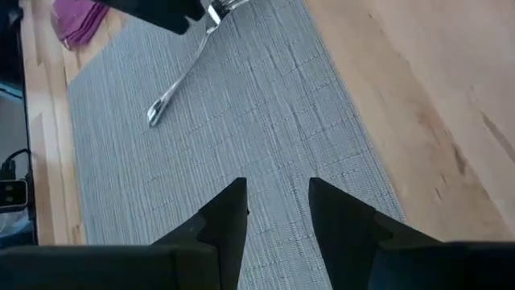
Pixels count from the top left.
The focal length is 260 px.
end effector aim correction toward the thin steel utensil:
5.0 centimeters to the left; 8.1 centimeters up.
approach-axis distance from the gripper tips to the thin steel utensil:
18.1 centimeters.
